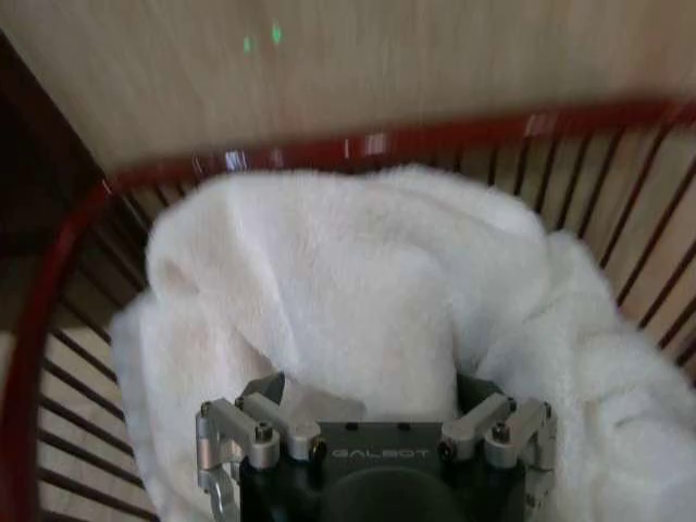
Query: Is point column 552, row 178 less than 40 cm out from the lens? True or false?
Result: true
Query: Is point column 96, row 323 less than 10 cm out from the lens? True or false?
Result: false
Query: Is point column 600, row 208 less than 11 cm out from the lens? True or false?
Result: false
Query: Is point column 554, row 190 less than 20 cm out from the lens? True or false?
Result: false
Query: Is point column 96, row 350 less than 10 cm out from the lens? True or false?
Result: false
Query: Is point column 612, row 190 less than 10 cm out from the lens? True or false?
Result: false
